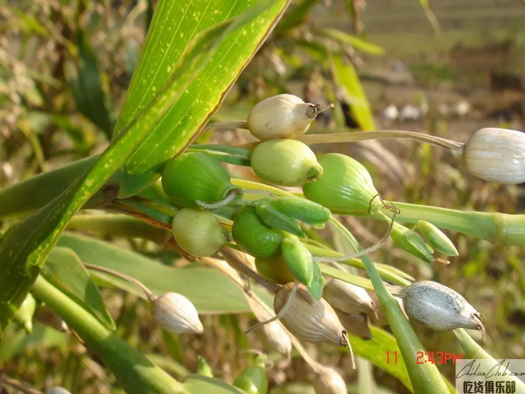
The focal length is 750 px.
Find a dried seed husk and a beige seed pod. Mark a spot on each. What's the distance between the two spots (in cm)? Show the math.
Dried seed husk: pixel (440, 307), depth ≈ 9.1 cm
Beige seed pod: pixel (281, 117), depth ≈ 9.7 cm
Gap across the image ≈ 3.0 cm
Depth gap = 9.7 − 9.1 = 0.6 cm
Straight-line distance = √(gap across the image² + depth gap²) = √(3.0² + 0.6²) = 3.1 cm
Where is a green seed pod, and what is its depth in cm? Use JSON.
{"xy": [196, 180], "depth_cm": 9.5}
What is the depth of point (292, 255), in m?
0.090
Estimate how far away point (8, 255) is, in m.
0.103
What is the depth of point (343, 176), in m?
0.095
